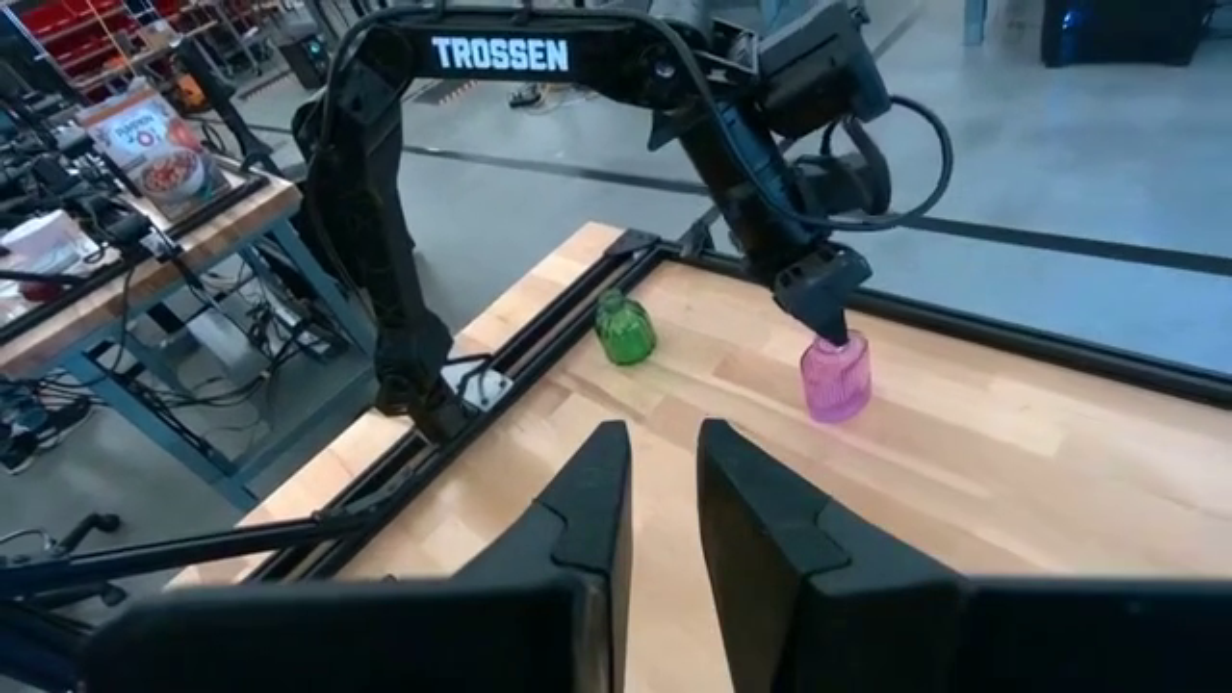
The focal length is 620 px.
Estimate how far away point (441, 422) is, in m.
0.699
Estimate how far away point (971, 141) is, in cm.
232.4
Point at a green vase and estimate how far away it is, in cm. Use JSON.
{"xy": [622, 320], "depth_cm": 71.2}
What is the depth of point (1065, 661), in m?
0.036
